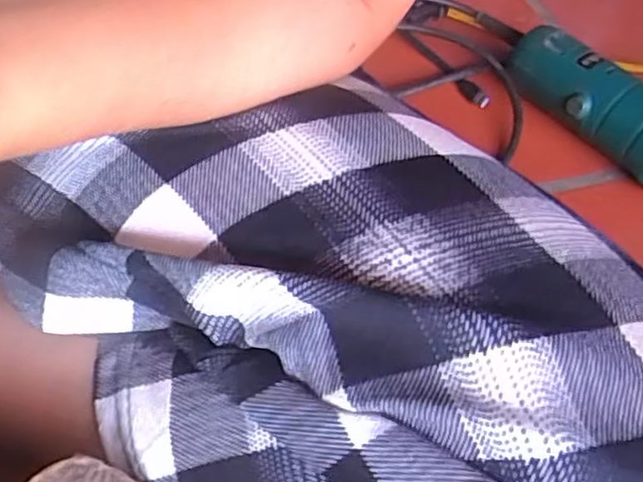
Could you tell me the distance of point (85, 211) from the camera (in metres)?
0.261

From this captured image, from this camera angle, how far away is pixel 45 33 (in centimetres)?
17.6

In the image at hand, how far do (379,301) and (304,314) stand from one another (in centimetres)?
2.7

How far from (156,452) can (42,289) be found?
76 mm

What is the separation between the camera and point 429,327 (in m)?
0.186

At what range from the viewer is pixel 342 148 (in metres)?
0.240

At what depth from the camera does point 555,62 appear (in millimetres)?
447

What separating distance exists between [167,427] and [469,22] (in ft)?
1.335

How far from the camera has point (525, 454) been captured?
0.171 meters

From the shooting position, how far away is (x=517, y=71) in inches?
18.13

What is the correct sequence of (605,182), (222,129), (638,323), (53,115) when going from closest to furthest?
(53,115) → (638,323) → (222,129) → (605,182)

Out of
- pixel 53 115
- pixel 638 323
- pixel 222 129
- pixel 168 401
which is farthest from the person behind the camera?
pixel 222 129

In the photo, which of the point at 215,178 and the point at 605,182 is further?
the point at 605,182

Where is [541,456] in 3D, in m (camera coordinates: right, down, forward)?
(0.057, 0.055, 0.169)

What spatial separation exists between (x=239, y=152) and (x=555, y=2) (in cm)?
51.8

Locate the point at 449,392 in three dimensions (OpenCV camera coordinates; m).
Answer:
(0.036, 0.042, 0.183)

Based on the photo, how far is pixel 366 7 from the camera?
277mm

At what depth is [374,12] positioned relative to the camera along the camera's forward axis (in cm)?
28.4

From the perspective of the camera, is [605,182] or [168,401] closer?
[168,401]

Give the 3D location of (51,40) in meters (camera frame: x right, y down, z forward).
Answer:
(-0.073, -0.054, 0.176)

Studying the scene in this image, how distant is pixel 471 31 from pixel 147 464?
0.407m

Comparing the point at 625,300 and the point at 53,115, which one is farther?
the point at 625,300
